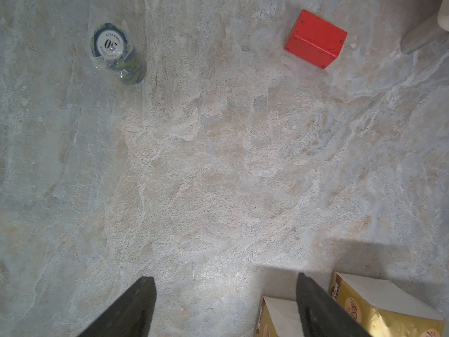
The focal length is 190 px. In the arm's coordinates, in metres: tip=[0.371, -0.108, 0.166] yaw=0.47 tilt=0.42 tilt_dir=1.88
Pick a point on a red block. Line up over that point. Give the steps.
Red block: at (315, 42)
Spot straight below the gripper: (220, 210)
Error right in the image ≈ 0.107 m
Error up in the image ≈ 0.182 m
Image right, in the arm's axes = (cos(yaw), sin(yaw)) = (cos(0.47), sin(0.47)) = (0.892, 0.453)
Image up, in the arm's axes = (-sin(yaw), cos(yaw)) = (-0.453, 0.892)
Move = error right × image right + error up × image up = 0.107 × (0.892, 0.453) + 0.182 × (-0.453, 0.892) = (0.013, 0.211) m
Target = tip + move = (0.371, -0.108) + (0.013, 0.211) = (0.384, 0.103) m
Length of the move = √(0.013² + 0.211²) = 0.211 m
Lined up before moving (within 0.02 m)? 0.211 ≥ 0.02, so no
